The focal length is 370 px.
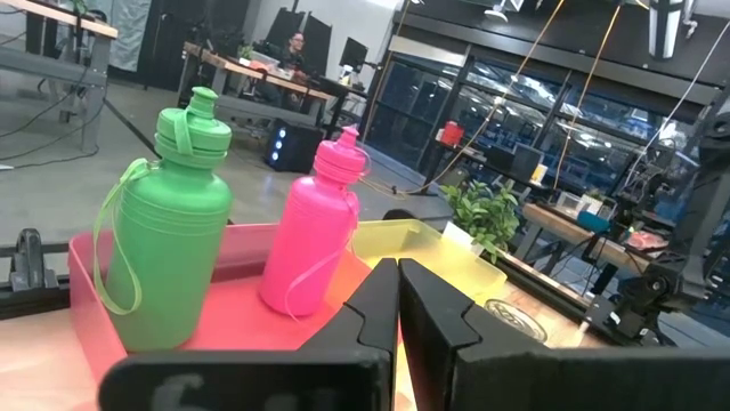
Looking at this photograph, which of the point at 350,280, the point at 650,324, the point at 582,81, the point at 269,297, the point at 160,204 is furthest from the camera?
the point at 582,81

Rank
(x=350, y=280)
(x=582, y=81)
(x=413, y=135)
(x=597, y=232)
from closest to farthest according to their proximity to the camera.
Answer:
(x=350, y=280) → (x=597, y=232) → (x=582, y=81) → (x=413, y=135)

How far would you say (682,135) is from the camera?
363.5 cm

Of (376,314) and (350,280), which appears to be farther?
(350,280)

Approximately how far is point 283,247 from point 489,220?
451mm

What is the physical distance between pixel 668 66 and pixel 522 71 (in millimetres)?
1422

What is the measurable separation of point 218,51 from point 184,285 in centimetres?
362.5

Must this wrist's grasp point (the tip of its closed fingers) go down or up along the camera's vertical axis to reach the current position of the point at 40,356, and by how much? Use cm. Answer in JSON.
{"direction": "down", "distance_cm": 8.2}

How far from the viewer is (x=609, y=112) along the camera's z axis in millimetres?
4012

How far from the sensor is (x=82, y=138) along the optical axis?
268.1 centimetres

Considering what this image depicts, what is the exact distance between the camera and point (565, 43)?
166.98 inches

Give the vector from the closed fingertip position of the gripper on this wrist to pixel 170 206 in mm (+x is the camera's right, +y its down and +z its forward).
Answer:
(-138, -21, 128)

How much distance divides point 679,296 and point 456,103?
15.523 feet

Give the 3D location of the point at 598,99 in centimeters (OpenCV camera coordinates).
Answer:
(256.8, -121.3, 406.4)

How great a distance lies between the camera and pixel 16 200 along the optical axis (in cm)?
184.3

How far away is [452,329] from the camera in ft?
0.212

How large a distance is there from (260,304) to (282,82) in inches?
132.54

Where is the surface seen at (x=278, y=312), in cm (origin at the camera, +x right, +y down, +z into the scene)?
(-9.3, 10.8, 38.7)

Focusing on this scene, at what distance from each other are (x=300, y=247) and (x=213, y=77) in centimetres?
359.0

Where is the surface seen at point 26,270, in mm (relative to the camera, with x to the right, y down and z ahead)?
(-276, 49, 296)

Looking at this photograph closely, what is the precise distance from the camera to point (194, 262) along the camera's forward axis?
266 millimetres

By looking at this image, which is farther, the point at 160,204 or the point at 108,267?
the point at 108,267

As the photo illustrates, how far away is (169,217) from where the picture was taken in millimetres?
240

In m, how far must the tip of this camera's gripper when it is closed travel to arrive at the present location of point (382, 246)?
0.503

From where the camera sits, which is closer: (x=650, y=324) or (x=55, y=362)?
(x=55, y=362)

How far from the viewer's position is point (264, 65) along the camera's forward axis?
3.354 m

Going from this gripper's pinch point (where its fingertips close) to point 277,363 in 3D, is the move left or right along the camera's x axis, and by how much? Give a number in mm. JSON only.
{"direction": "left", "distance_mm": 19}
